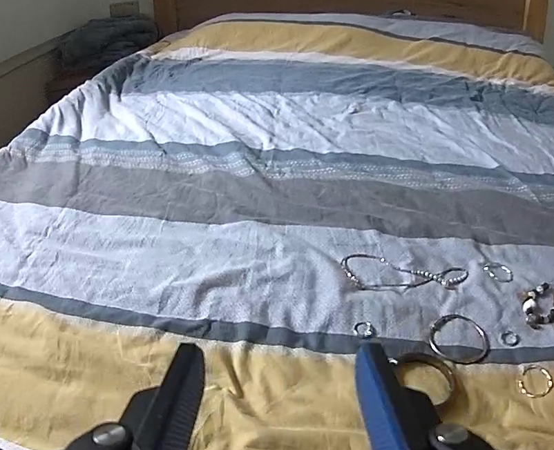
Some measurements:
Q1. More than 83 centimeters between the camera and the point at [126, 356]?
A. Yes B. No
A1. B

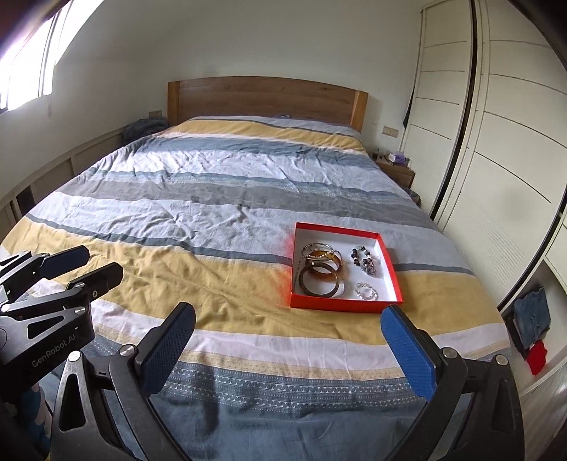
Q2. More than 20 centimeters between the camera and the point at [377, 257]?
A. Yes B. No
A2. A

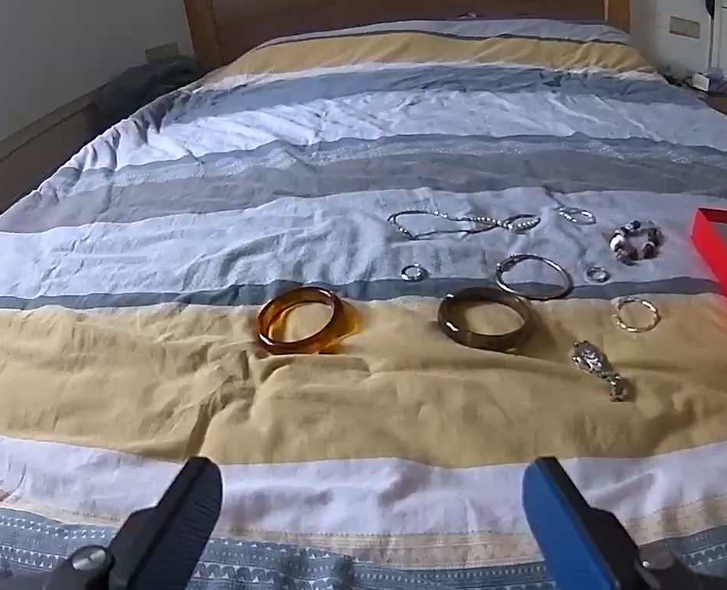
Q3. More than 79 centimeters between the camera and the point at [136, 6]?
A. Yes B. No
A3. A

